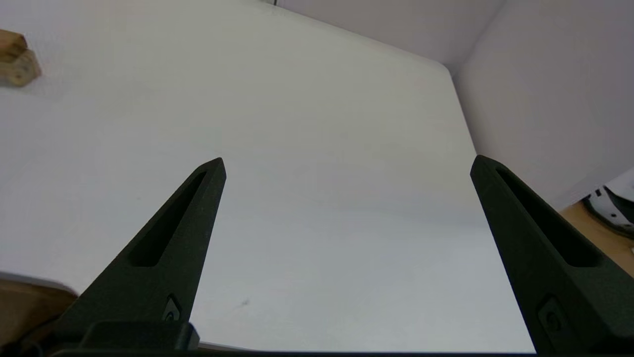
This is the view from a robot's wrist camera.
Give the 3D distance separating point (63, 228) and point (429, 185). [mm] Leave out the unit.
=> 365
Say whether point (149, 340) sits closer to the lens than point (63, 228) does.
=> yes
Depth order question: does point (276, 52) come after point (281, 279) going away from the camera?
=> yes
